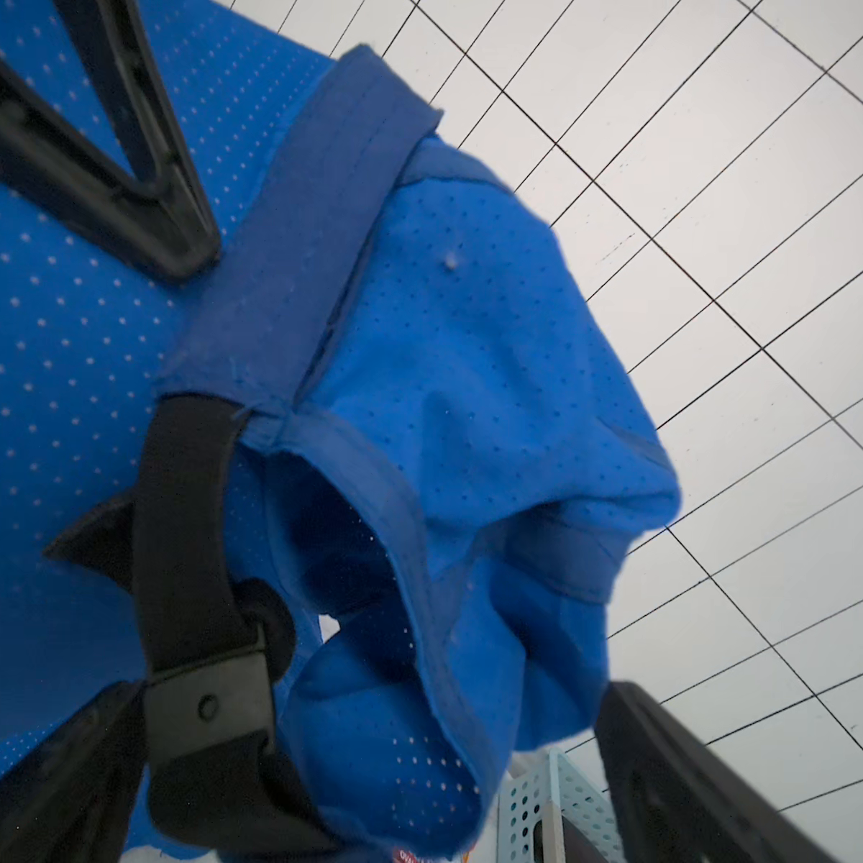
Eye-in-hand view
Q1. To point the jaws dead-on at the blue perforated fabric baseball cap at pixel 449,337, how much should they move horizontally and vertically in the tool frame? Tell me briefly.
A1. You'd move 15 mm right and 60 mm up.

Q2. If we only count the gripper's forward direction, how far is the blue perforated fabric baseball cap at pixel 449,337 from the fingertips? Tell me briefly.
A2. Roughly 35 mm ahead of the tips.

